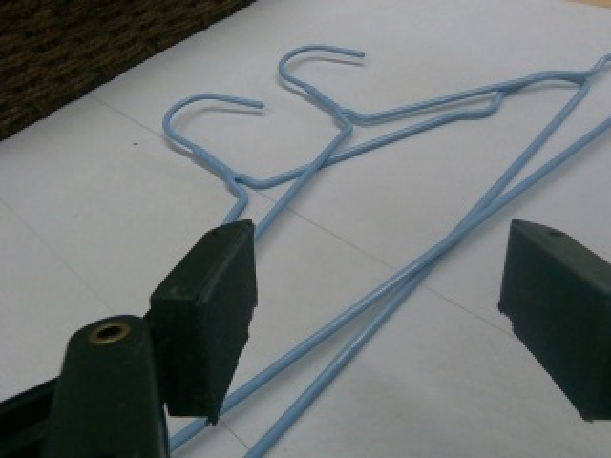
- I need the actual distance from the spot at column 522, row 415 to the spot at column 598, row 111, not the on-screen one. Report lengths in cm. Roughly is fine. Digits only.
= 19
- I need the actual distance from the spot at column 273, row 176 to the spot at column 527, row 186, not the on-screen one. Report lengths in cm. Roughly is fine. Digits only.
= 14
- I need the actual distance from the spot at column 594, row 140 to the spot at column 155, row 83, not the on-screen one. Report lengths in cm. Roughly is fine. Digits only.
= 30
- Are the camera and the spot at column 527, row 186 separated by more than 10 centimeters?
= yes
- I need to know: is the spot at column 155, row 83 over 58 centimeters from the camera?
= no
- Depth estimate for the spot at column 598, row 111, please. Report lengths in cm. Roughly is fine. Digits only.
= 23
- Find the distance between the spot at column 197, row 161 and the camera. Report lengths in cm. Roughly is fine. Digits only.
= 26
- Along the viewing direction, how far away is the spot at column 594, row 140, in cm? Roughly is fine. Digits only.
= 22
